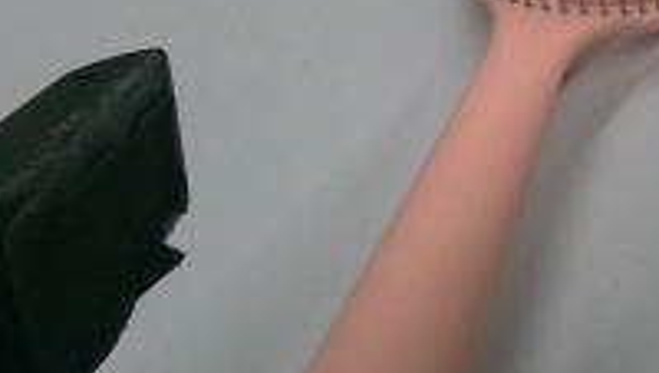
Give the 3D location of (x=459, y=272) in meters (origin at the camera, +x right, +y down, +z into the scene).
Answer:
(0.026, 0.017, 0.140)

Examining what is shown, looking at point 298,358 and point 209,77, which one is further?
point 209,77

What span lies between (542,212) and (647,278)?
0.094 ft

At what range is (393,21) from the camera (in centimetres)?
21.7

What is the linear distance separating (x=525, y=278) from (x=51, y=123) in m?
0.110

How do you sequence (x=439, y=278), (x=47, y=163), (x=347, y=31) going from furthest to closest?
(x=347, y=31)
(x=439, y=278)
(x=47, y=163)

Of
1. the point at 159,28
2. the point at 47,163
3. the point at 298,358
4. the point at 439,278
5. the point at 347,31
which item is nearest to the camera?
the point at 47,163

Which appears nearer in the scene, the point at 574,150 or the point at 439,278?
the point at 439,278

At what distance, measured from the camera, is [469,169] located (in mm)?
149

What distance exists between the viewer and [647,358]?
14.1 centimetres

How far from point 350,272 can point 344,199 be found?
0.069ft

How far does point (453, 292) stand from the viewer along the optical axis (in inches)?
5.46

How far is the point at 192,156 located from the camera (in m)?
0.214

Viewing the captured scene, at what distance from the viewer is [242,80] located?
0.224m

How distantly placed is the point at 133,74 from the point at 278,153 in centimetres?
11.3

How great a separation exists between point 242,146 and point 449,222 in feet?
0.275

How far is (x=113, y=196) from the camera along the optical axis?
86 mm

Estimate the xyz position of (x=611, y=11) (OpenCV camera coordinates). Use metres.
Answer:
(0.070, -0.043, 0.167)

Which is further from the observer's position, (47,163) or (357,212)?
(357,212)

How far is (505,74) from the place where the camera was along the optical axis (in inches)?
6.32

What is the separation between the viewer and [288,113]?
211mm

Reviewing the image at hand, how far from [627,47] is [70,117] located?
0.489 ft

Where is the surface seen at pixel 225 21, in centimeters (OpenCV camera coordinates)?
(-3.4, -5.5, 24.3)
